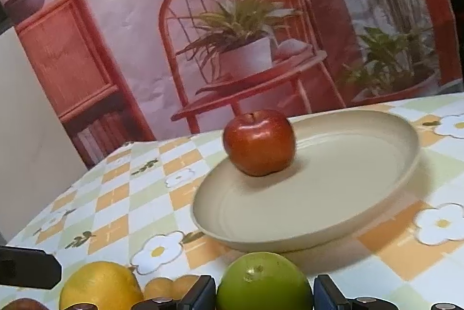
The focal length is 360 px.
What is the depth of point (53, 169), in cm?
115.0
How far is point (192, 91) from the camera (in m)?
0.906
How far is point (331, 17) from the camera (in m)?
0.916
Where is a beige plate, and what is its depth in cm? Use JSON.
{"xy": [355, 158], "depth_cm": 30.6}
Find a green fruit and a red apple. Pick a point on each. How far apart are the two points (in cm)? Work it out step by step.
Green fruit: at (263, 294), depth ≈ 13.1 cm
Red apple: at (258, 141), depth ≈ 31.3 cm
Difference across the image ≈ 8.6 cm
Depth difference = 31.3 − 13.1 = 18.2 cm
Total distance = √(difference across the image² + depth difference²) = √(8.6² + 18.2²) = 20.1 cm
